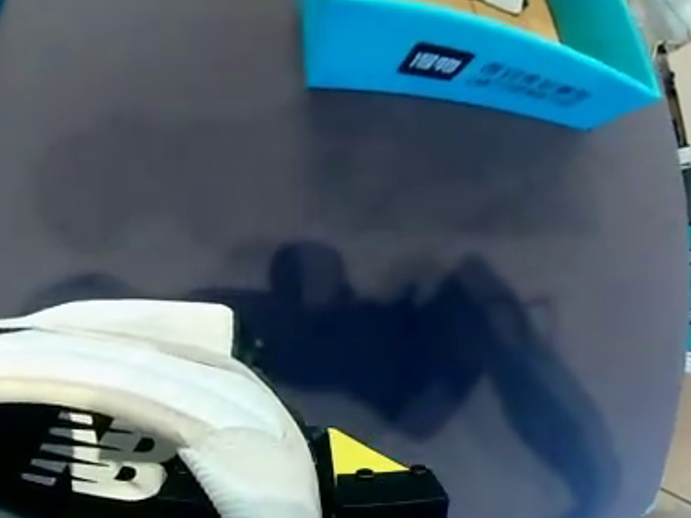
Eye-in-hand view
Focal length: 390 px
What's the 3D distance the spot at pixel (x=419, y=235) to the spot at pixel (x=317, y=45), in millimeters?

195 mm

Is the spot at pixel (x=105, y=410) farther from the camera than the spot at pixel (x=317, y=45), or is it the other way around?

The spot at pixel (x=317, y=45)

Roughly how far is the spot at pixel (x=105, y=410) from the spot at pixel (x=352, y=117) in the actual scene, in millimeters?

343 mm

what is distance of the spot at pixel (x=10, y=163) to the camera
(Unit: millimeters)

279 mm

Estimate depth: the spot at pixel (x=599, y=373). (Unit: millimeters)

420 mm

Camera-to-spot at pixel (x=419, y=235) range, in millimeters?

367 mm

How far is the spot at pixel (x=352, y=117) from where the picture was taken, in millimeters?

358 mm

